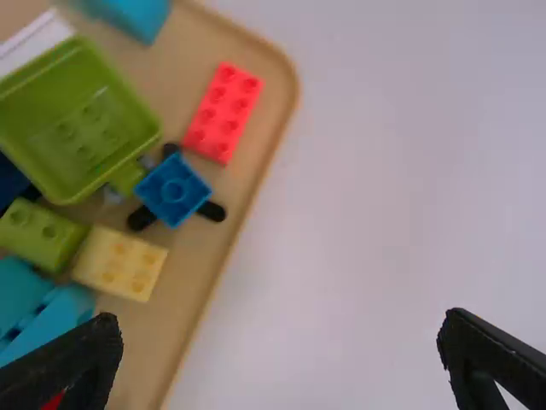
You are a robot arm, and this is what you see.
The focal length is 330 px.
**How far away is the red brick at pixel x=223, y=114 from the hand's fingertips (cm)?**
About 15.7cm.

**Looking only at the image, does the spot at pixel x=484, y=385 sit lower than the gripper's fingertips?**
Yes.

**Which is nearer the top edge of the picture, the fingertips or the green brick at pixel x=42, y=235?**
The green brick at pixel x=42, y=235.

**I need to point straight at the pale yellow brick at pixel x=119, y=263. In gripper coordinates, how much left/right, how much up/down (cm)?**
9.0cm to the left, 3.6cm down.

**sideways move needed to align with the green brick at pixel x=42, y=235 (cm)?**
12.1cm to the left.

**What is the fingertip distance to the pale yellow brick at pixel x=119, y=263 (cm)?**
About 12.7cm.

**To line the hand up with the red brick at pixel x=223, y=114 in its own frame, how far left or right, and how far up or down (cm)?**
3.7cm to the left, 3.3cm up.

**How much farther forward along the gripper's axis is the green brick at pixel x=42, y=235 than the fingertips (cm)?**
About 7.4cm.

